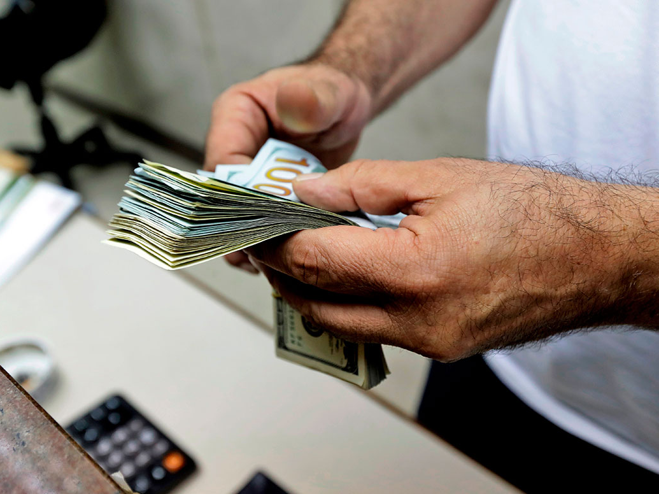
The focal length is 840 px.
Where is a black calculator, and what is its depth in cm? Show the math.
Location: (131, 449)
Edges: (83, 415), (178, 482)
Apparent size = sqrt((178 - 83)^2 + (482 - 415)^2) = 116 px
True size: about 8.5 cm
Distance from the camera = focal length * true size / apparent size = 840 * 8.5 / 116 = 61.6 cm
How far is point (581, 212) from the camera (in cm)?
46.3
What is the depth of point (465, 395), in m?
0.739
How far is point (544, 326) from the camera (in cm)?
47.7
